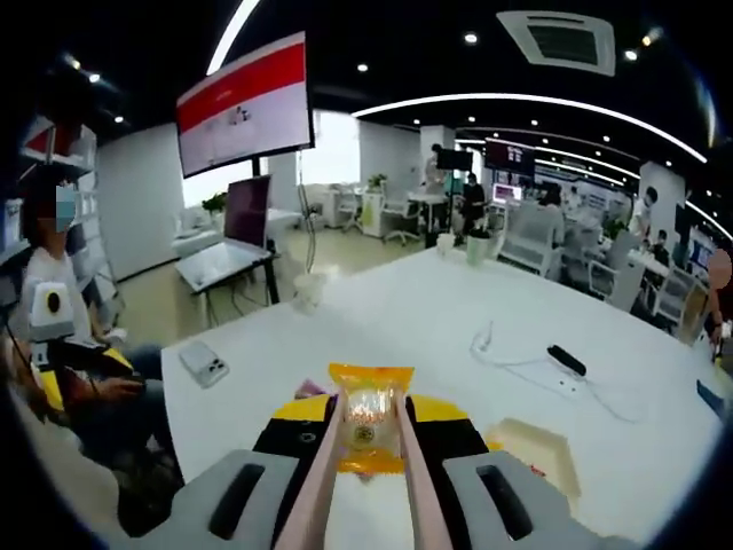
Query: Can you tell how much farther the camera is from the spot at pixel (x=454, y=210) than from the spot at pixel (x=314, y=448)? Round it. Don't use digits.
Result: three hundred ninety-one centimetres
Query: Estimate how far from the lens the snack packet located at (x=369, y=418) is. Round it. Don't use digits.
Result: eleven centimetres
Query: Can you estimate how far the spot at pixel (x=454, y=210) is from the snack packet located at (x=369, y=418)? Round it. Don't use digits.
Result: four hundred thirty-five centimetres
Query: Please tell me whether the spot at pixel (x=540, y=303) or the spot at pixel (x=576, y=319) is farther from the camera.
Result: the spot at pixel (x=540, y=303)
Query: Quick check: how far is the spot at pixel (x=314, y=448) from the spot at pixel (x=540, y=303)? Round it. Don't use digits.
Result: seventy-nine centimetres
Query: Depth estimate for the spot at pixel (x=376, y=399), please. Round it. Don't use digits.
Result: twelve centimetres
